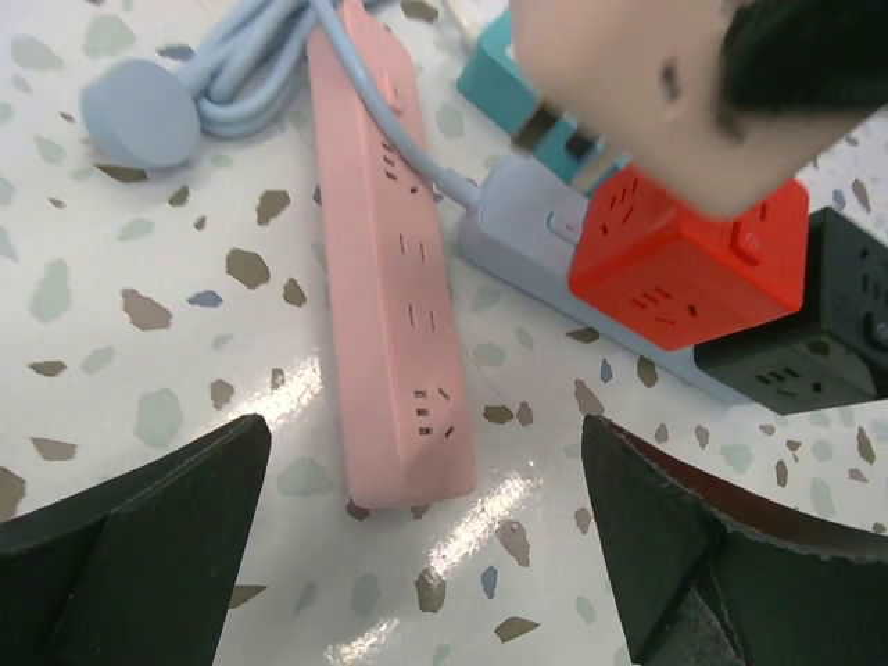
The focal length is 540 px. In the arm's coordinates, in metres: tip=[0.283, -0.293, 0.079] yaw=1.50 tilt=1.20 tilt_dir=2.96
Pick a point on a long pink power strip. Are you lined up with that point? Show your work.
Long pink power strip: at (403, 385)
Spot straight below the gripper: (400, 441)
Gap right in the picture ≈ 0.000 m
Gap up in the picture ≈ 0.019 m
Picture right, in the arm's axes = (cos(yaw), sin(yaw)) = (cos(1.50), sin(1.50)) = (0.071, 0.997)
Picture up, in the arm's axes = (-sin(yaw), cos(yaw)) = (-0.997, 0.071)
Move = gap right × picture right + gap up × picture up = 0.000 × (0.071, 0.997) + 0.019 × (-0.997, 0.071) = (-0.019, 0.001) m
Target = tip + move = (0.283, -0.293) + (-0.019, 0.001) = (0.264, -0.292) m
Distance to move = √((-0.019)² + 0.001²) = 0.019 m
Lined up (within 0.02 m)? 0.019 < 0.02, so yes
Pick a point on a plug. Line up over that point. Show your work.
Plug: at (686, 278)
Spot straight below the gripper: (400, 441)
Gap right in the picture ≈ 0.090 m
Gap up in the picture ≈ 0.055 m
Picture right, in the arm's axes = (cos(yaw), sin(yaw)) = (cos(1.50), sin(1.50)) = (0.071, 0.997)
Picture up, in the arm's axes = (-sin(yaw), cos(yaw)) = (-0.997, 0.071)
Move = gap right × picture right + gap up × picture up = 0.090 × (0.071, 0.997) + 0.055 × (-0.997, 0.071) = (-0.048, 0.094) m
Target = tip + move = (0.283, -0.293) + (-0.048, 0.094) = (0.235, -0.199) m
Distance to move = √((-0.048)² + 0.094²) = 0.106 m
Already lined up (within 0.02 m)? 0.106 ≥ 0.02, so no
